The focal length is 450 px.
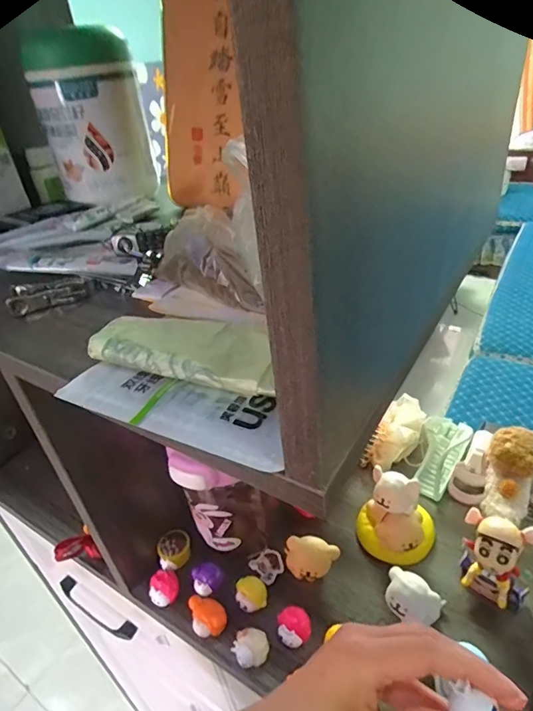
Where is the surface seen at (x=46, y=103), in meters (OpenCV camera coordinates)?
(-0.219, -0.251, 0.444)

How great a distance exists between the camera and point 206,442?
0.19 meters

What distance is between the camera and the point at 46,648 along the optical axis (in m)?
1.47

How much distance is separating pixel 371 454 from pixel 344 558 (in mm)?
125

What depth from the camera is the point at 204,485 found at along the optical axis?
0.36 metres

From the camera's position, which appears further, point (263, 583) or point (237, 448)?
point (263, 583)

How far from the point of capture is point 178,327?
0.25 metres

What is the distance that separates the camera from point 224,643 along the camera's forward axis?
1.277ft

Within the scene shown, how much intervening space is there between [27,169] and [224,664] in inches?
22.58

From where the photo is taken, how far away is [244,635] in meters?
0.38

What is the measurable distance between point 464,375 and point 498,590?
1327 mm

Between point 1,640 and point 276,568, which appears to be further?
point 1,640

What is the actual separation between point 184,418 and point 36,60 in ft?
1.40

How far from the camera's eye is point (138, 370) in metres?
0.24

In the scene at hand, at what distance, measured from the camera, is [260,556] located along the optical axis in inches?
17.64

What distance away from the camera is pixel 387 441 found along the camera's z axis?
1.734 feet

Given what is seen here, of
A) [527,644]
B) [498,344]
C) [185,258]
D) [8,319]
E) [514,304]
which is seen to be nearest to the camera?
[185,258]

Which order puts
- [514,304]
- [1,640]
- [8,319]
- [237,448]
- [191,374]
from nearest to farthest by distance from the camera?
[237,448] < [191,374] < [8,319] < [1,640] < [514,304]

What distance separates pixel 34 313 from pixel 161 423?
18.2cm

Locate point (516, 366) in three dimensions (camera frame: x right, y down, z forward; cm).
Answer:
(91.7, 4.0, 164.0)

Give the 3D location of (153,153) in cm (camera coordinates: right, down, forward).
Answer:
(-13.2, -23.5, 52.1)

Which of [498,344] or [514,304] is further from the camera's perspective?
[514,304]

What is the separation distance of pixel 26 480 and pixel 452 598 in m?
0.55
